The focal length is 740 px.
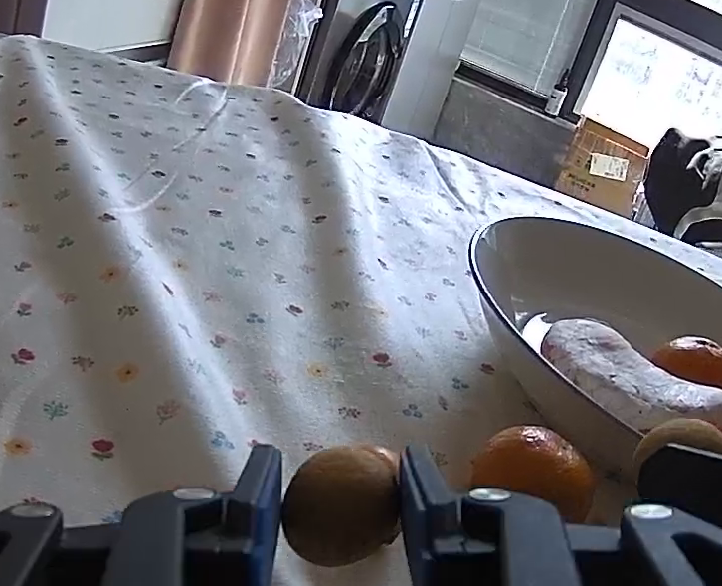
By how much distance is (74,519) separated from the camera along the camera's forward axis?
0.181 m

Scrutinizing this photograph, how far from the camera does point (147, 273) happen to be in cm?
27.3

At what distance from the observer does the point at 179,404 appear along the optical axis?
0.226m

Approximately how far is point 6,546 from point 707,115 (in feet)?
9.709

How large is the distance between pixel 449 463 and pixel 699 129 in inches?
109.53

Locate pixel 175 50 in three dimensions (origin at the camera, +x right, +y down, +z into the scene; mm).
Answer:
(-317, -417, 1196)

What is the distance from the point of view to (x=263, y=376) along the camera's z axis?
26.2cm

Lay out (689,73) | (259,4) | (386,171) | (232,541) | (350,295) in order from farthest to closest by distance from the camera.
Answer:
1. (689,73)
2. (259,4)
3. (386,171)
4. (350,295)
5. (232,541)

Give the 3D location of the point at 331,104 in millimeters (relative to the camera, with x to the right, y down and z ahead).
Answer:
(-75, -485, 1869)

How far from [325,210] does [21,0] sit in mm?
751

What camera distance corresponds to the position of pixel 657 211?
1248 millimetres

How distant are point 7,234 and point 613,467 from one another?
25.7 cm

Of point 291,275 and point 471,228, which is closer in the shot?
point 291,275

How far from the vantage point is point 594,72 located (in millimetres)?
2693

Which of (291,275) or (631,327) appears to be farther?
(631,327)

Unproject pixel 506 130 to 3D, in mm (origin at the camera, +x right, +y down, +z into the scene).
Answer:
(567, -628, 2794)

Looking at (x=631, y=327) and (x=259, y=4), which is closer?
(x=631, y=327)

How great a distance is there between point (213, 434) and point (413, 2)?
6.731 feet

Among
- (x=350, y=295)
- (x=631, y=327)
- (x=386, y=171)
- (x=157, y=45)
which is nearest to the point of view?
(x=350, y=295)

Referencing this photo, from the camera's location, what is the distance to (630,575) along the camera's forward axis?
87 millimetres

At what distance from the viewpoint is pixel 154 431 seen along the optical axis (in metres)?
0.216

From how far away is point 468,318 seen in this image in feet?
1.138

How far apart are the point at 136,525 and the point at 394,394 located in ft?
0.604
